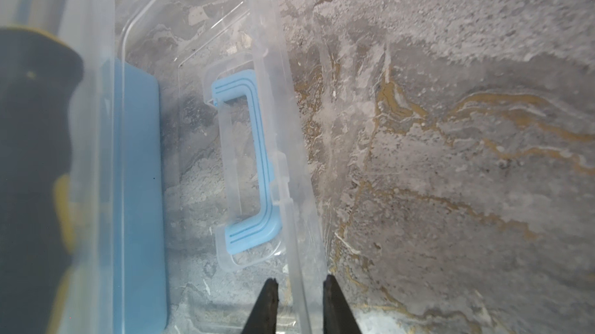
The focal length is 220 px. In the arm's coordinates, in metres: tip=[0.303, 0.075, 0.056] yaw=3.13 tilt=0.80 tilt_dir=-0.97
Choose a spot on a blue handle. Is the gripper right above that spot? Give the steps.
Blue handle: at (258, 162)
Where the gripper would land: (330, 265)
Offset right in the image ≈ -0.054 m
Offset up in the image ≈ 0.063 m
Image right, in the arm's axes = (cos(yaw), sin(yaw)) = (cos(3.13), sin(3.13)) = (-1.000, 0.012)
Image up, in the arm's axes = (-sin(yaw), cos(yaw)) = (-0.012, -1.000)
Move = offset right × image right + offset up × image up = -0.054 × (-1.000, 0.012) + 0.063 × (-0.012, -1.000) = (0.053, -0.064) m
New position = tip + move = (0.303, 0.075) + (0.053, -0.064) = (0.356, 0.011) m
Length of the move = √(0.053² + (-0.064)²) = 0.083 m
Lined up (within 0.02 m)? 0.083 ≥ 0.02, so no
